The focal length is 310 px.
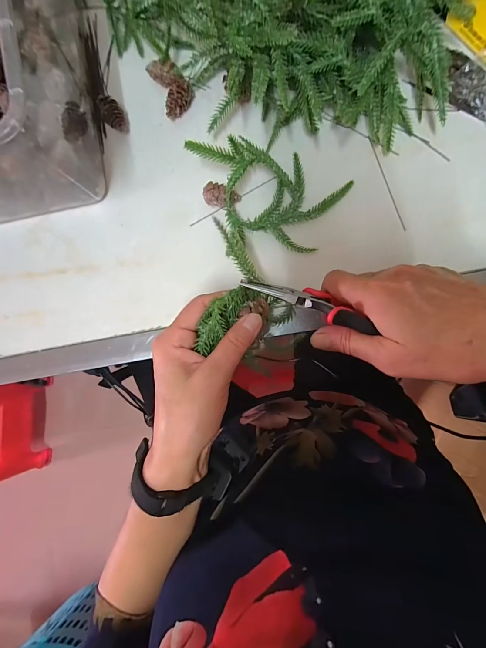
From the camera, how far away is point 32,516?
178.7cm

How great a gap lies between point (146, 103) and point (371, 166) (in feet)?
0.80

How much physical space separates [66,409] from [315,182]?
1285 millimetres

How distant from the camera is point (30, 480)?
71.10 inches

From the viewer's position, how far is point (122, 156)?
33.8 centimetres

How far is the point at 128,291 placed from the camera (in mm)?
336

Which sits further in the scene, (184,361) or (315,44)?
(315,44)

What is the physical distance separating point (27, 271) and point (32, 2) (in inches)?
9.30

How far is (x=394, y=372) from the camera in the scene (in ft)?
0.63

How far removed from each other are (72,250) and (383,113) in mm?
338

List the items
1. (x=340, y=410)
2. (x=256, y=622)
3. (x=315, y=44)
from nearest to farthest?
1. (x=256, y=622)
2. (x=315, y=44)
3. (x=340, y=410)

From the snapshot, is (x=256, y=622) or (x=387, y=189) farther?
(x=387, y=189)

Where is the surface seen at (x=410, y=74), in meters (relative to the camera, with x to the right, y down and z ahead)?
(0.163, -0.242, 0.304)

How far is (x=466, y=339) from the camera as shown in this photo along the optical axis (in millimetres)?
171

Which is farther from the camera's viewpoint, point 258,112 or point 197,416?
point 258,112

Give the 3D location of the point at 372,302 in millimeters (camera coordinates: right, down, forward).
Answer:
(85, -14, 207)

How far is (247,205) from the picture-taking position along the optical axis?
0.32 m

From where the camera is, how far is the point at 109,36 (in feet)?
1.12

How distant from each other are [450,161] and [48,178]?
372mm

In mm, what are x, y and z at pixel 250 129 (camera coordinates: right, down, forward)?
(7, -201, 323)

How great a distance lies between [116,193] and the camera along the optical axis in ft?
1.10

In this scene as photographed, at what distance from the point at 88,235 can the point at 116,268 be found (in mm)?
46

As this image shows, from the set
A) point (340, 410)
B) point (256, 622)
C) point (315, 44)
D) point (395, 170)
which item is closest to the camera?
point (256, 622)
